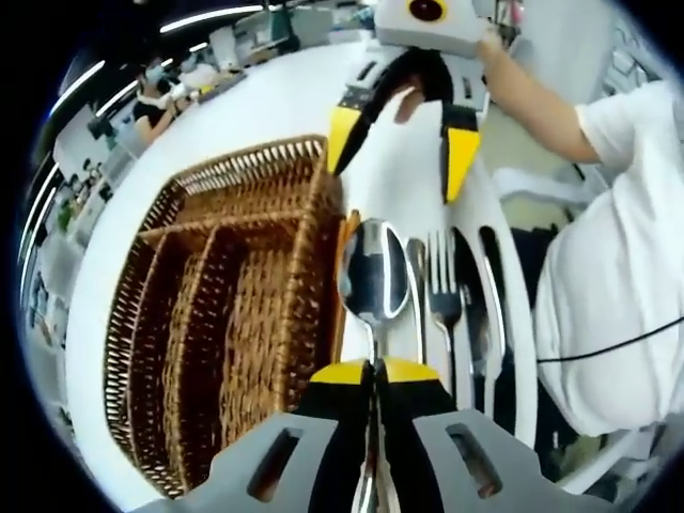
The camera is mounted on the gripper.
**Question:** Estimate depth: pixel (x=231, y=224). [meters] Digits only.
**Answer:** 0.150

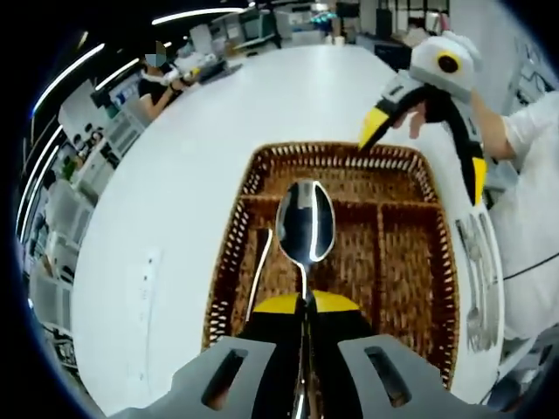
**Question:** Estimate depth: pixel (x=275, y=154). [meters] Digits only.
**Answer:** 0.267

